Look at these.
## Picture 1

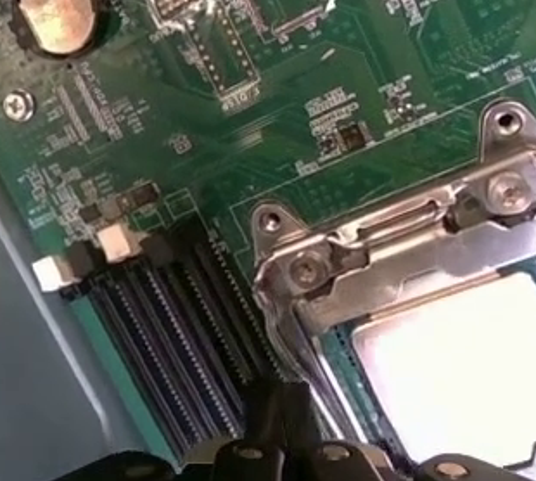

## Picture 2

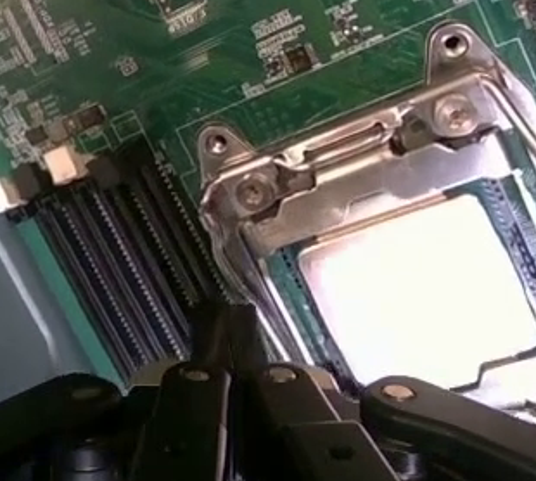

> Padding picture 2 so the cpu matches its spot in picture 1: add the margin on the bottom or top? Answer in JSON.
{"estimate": "top"}
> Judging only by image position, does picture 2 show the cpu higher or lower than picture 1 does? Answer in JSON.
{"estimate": "higher"}
